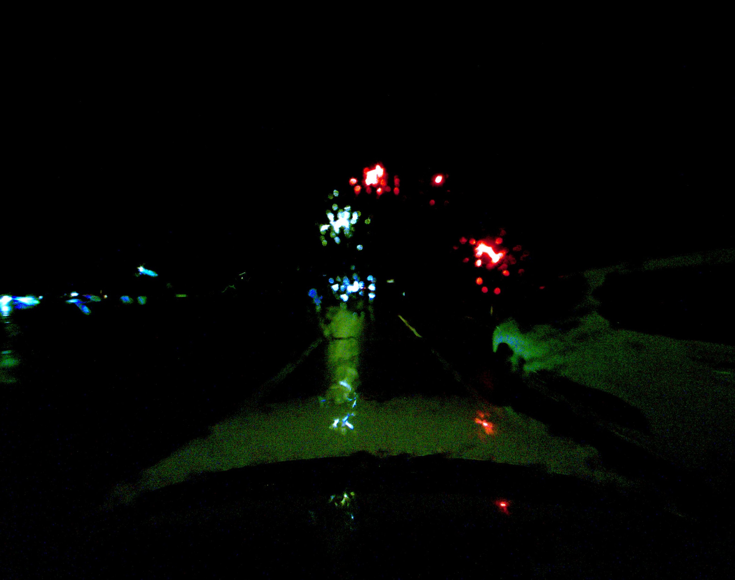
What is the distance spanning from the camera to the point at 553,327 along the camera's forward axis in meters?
3.12

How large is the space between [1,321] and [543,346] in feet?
21.9

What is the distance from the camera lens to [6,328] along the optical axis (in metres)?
3.48

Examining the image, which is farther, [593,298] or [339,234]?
[339,234]

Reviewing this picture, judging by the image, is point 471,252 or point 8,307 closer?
point 8,307

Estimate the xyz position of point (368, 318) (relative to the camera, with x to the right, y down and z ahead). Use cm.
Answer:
(-23, 150, 1396)

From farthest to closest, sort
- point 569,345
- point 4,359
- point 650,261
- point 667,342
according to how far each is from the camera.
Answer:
point 4,359
point 569,345
point 650,261
point 667,342

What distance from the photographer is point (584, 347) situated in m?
2.62

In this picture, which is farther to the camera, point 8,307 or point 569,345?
point 8,307

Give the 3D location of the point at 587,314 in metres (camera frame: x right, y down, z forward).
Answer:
(2.09, 0.25, 2.69)

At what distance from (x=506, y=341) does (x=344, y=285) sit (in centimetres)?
2837

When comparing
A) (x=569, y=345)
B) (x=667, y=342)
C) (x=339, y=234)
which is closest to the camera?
(x=667, y=342)

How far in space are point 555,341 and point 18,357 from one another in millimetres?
6560

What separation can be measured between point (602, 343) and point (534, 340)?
3.37 feet

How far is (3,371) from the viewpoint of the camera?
340 centimetres

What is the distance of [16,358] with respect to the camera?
3.56 m

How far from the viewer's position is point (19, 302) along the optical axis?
3.50 meters

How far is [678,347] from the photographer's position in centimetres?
188

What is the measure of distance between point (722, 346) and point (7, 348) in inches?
270

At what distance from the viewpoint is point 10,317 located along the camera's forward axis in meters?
3.49

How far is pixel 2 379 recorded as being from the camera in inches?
138

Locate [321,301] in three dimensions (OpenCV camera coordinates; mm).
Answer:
(-4454, 1152, 24115)

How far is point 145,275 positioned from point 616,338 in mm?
49024
